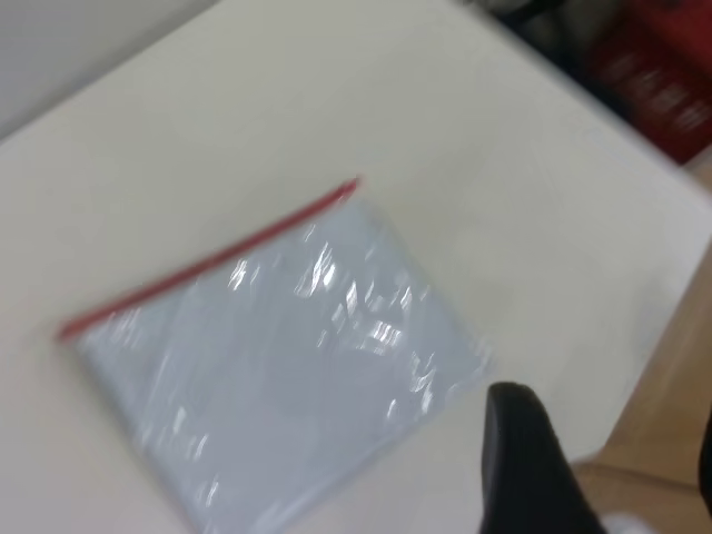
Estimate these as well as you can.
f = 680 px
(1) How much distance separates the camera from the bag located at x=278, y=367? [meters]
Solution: 0.578 m
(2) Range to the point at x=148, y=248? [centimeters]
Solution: 60.3 cm
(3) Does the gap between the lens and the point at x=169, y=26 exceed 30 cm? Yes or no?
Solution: yes
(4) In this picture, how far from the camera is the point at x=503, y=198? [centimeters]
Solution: 71.1 cm
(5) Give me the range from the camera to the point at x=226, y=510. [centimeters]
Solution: 52.1 cm
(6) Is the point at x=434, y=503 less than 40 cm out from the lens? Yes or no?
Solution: no
